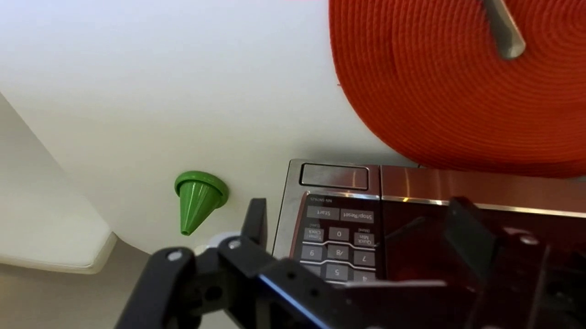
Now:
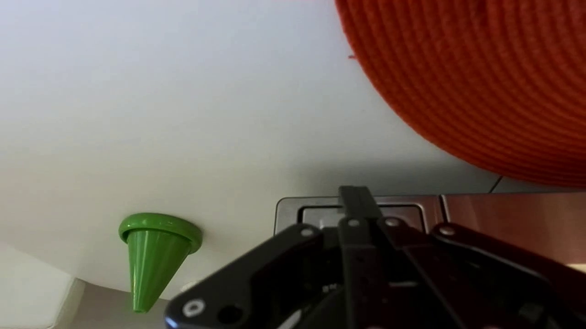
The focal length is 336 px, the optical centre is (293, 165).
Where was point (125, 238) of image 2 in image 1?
[178, 188]
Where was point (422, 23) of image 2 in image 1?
[370, 73]
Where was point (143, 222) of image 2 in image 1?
[193, 176]
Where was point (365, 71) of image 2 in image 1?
[344, 92]
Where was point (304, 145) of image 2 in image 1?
[308, 131]
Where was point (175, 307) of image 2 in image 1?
on the gripper
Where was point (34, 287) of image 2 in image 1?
[79, 234]
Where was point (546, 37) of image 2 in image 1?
[425, 87]
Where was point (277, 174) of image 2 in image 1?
[289, 149]
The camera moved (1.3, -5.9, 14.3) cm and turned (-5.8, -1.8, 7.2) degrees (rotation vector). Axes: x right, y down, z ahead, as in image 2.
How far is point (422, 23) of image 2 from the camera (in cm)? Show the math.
In image 1: (370, 73)
Lens distortion: small
Corrected for the turn = (370, 73) rotated by (5.8, 1.8, -7.2) degrees = (369, 24)
Shift in x = 369 − 422 = -53 px
Pixels from centre = 369 − 293 = 76 px
Depth = (focal length × move right − pixels from centre × move ahead) / shift = (336 × 1.3 − 76 × 14.3) / (-53) = (436.8 − 1086.8) / (-53) = -650 / (-53) = 12.3 cm
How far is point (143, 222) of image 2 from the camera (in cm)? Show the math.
In image 1: (193, 176)
Lens distortion: small
Corrected for the turn = (193, 176) rotated by (5.8, 1.8, -7.2) degrees = (204, 154)
Shift in y = 154 − 222 = -68 px
Pixels from centre = 154 − 165 = -11 px
Depth = (focal length × move down − pixels from centre × move ahead) / shift = (336 × (-5.9) − (-11) × 14.3) / (-68) = (-1982.4 − (-157.3)) / (-68) = -1825.1 / (-68) = 26.8 cm
